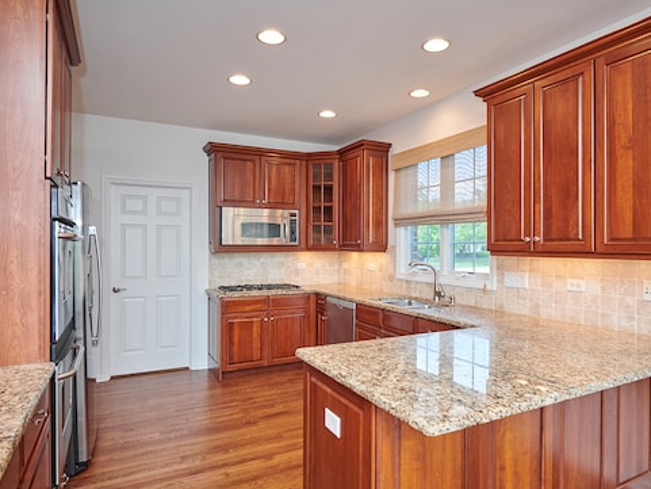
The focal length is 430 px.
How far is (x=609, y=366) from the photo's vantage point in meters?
1.73

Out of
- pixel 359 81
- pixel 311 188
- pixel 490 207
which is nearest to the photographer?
pixel 490 207

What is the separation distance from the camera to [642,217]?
197 cm

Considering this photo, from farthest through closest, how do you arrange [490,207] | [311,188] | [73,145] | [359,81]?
[311,188] > [73,145] > [359,81] > [490,207]

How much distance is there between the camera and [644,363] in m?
1.78

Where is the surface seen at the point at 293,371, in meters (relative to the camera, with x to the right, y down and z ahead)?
(-0.34, 1.34, 4.59)

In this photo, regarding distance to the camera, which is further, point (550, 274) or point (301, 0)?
point (550, 274)

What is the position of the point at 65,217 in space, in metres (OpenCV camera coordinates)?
(-1.26, -0.13, 2.13)

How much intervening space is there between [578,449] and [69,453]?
2.65 m

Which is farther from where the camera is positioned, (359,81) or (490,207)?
(359,81)

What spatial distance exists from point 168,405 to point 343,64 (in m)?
3.06

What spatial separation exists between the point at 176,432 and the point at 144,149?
9.27 ft

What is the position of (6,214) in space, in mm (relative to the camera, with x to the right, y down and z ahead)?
(-1264, -119, 1742)

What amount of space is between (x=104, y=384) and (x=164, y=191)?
2002 millimetres

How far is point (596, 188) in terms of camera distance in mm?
2147

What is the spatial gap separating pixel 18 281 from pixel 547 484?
91.7 inches

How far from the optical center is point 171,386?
13.7 feet

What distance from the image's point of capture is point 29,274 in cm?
178

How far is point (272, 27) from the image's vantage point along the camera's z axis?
250cm

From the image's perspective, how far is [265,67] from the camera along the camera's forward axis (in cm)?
308

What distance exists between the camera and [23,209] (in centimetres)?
177

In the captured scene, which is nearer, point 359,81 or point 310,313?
point 359,81

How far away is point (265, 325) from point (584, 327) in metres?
2.93
